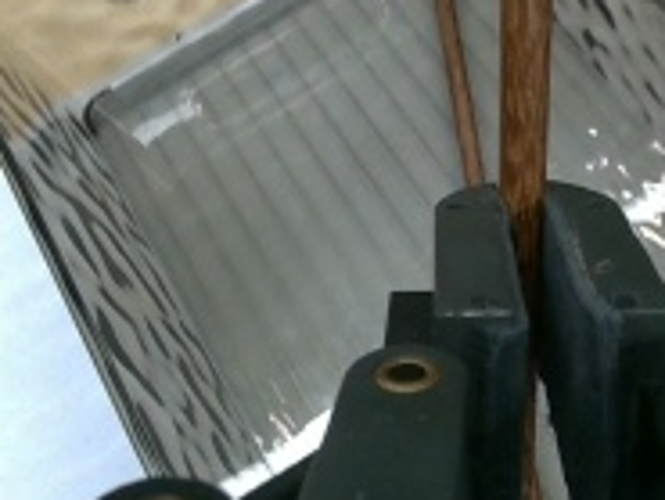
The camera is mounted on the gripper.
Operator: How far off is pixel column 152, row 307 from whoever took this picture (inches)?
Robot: 8.6in
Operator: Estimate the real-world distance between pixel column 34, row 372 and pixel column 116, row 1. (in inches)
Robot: 4.6in
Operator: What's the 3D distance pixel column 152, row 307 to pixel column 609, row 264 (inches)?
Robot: 6.3in
